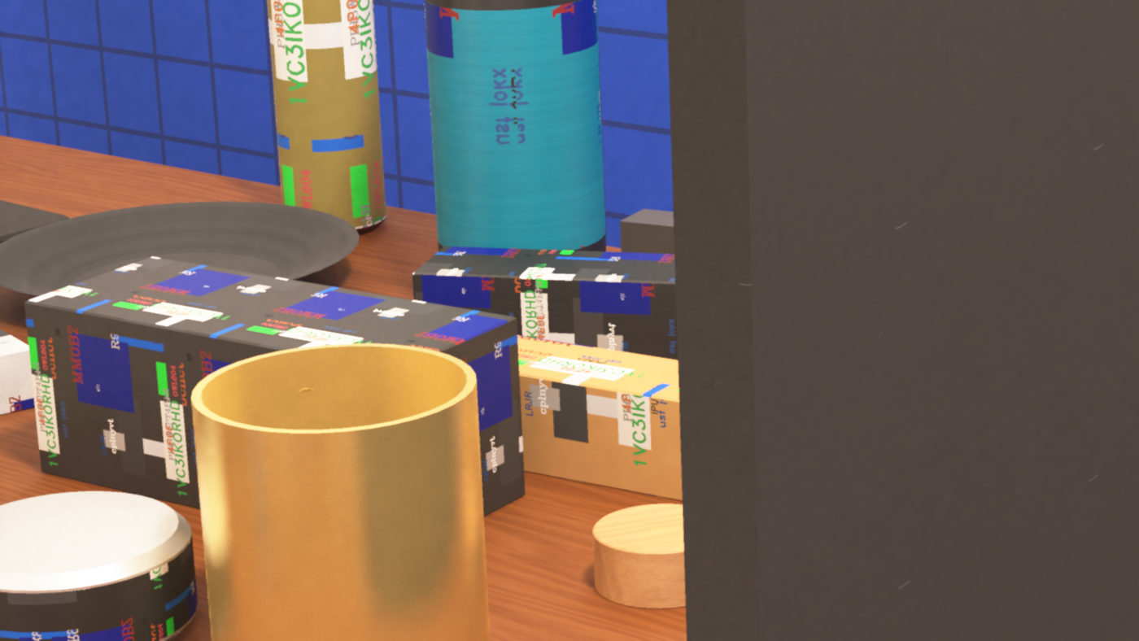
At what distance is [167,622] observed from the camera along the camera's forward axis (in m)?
0.935

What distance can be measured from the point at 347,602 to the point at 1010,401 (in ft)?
0.928

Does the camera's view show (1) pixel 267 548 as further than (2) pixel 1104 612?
Yes

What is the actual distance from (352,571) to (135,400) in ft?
0.726

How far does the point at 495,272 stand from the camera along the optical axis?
1.194 metres

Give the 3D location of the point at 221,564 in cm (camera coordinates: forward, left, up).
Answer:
(89.6, 11.1, -7.8)

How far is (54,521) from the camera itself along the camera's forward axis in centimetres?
95.9

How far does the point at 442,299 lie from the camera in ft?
3.932

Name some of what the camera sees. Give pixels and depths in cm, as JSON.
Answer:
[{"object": "plate", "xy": [177, 237], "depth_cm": 141.5}, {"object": "mug", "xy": [342, 496], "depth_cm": 86.9}]

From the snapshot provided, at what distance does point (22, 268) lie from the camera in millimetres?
1353

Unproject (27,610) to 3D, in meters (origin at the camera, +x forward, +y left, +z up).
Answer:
(0.913, 0.176, -0.094)

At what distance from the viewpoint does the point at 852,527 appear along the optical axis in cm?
62.3

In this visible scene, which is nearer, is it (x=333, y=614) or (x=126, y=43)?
(x=333, y=614)

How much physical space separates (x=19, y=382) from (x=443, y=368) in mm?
315

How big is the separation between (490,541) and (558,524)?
0.094 ft

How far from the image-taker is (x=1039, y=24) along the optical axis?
65.0 centimetres

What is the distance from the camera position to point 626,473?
1062 mm

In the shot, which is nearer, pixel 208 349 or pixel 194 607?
pixel 194 607
